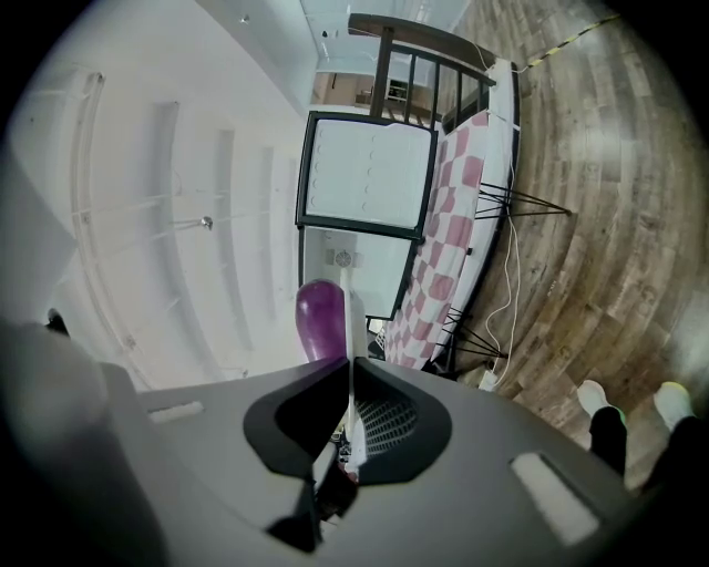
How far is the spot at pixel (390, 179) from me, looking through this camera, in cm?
52.6 centimeters
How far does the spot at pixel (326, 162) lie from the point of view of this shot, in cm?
51.8 centimeters
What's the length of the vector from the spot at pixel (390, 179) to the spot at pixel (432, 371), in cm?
145.9 centimeters
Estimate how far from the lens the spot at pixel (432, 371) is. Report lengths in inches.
49.8 inches
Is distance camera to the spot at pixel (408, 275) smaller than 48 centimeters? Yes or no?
No
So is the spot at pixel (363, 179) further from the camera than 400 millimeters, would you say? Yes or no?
Yes
